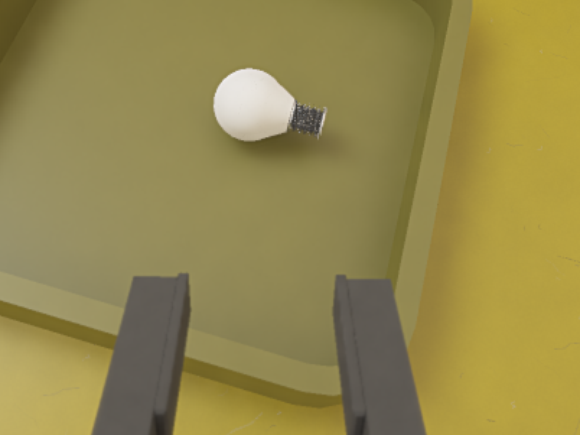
Prompt: what is distance between the tray near 134,148 and the bulb near 261,107
Response: 5.0 cm.

Prompt: What is the depth value of the bulb near 261,107?
Response: 22.5 cm.

Prompt: Compared with point 417,383, is point 310,18 closer to the camera?
Response: Nope.

Prompt: I'd like to know the distance between point 321,68 and point 310,18.
Response: 2.5 cm.

Prompt: Point 48,376: more than 33 cm from the lens or not?
Response: Nope.

Prompt: Estimate how far from the lens the tray near 134,148 is.
Response: 23.9 cm.

